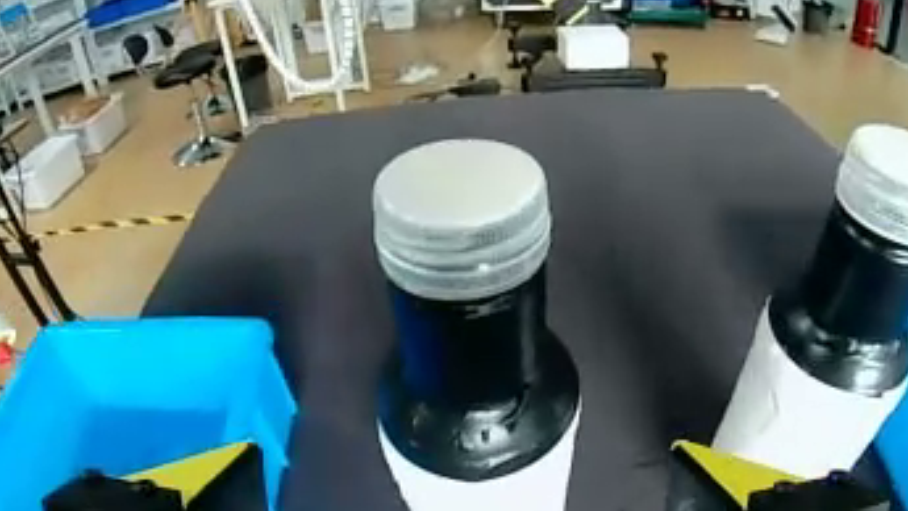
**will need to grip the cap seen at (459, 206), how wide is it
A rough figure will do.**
4 cm

